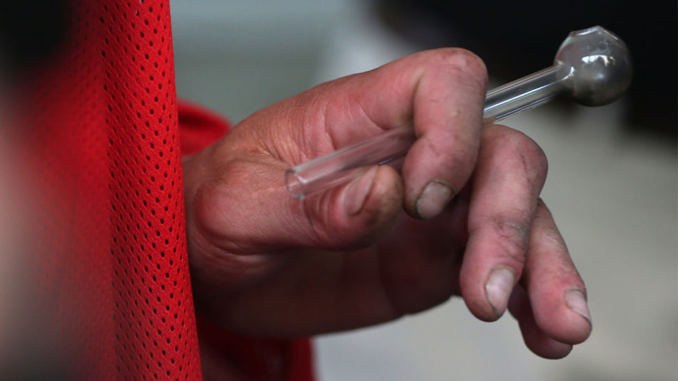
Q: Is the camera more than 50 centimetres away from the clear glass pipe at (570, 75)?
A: no
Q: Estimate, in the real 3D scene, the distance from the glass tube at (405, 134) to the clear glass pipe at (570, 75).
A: 6.1 centimetres
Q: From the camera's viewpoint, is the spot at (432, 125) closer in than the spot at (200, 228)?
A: yes
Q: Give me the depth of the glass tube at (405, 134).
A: 32.2 centimetres
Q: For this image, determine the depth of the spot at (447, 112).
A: 30.8 centimetres
